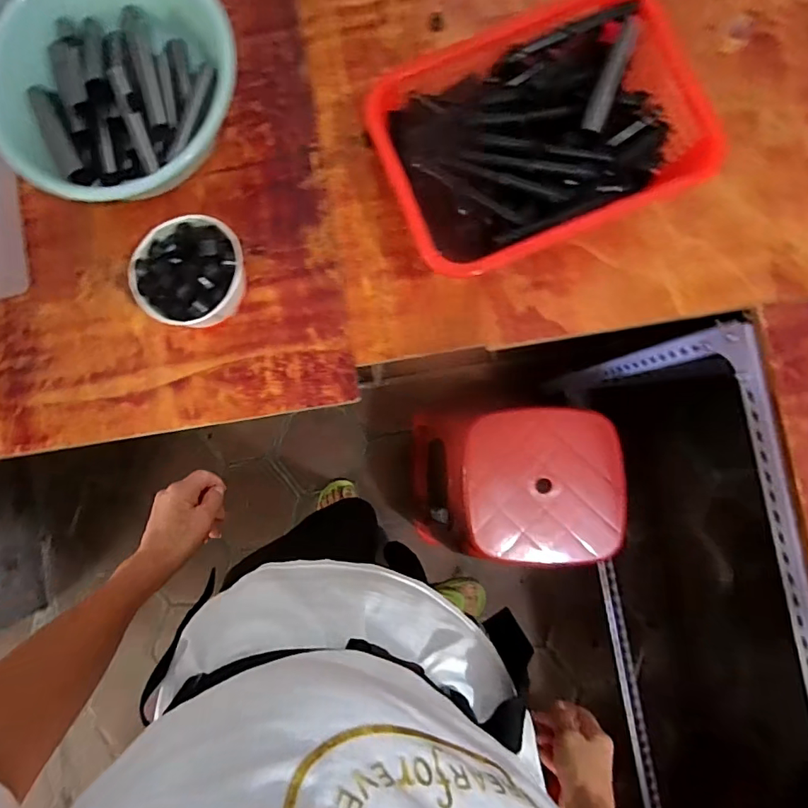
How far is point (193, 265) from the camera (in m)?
0.57
